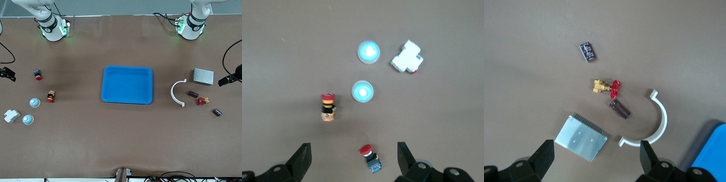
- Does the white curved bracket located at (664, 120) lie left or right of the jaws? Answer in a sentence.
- It's right for the white curved bracket located at (664, 120).
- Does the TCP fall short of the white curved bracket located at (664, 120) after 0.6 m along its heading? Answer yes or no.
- No.
